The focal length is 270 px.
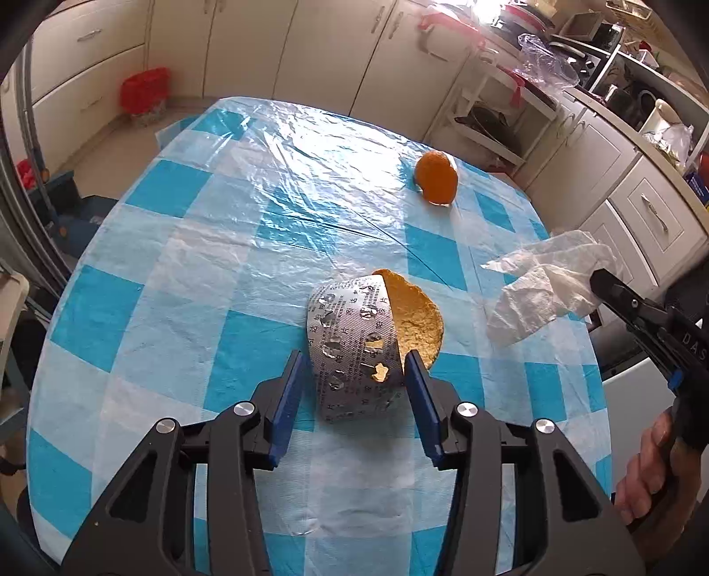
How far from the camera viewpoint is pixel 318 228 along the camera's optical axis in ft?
0.625

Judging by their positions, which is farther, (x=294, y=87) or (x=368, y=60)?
(x=294, y=87)

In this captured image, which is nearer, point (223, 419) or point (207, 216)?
point (223, 419)

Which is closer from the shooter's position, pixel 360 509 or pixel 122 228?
pixel 360 509

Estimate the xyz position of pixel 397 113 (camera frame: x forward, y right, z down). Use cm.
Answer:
(102.7, 20.0, -78.0)

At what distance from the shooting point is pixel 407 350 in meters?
0.142

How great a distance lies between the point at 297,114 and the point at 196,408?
31.5cm

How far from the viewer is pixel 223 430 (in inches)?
2.52

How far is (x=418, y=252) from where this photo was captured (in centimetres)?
21.0

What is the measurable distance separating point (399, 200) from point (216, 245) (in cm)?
16.4

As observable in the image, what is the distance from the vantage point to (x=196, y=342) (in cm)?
12.2

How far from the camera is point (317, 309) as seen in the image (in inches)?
5.52

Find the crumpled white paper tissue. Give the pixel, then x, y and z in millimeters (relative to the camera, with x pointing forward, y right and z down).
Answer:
[541, 288], at (147, 122, 0)

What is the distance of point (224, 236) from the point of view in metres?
0.161

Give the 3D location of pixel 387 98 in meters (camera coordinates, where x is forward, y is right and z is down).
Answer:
(0.970, 0.148, -0.823)

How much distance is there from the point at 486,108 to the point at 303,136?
106.7 cm

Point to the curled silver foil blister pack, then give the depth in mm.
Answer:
[352,349], 122 mm

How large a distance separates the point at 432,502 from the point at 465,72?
129.6cm

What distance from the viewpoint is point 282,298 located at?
0.502ft
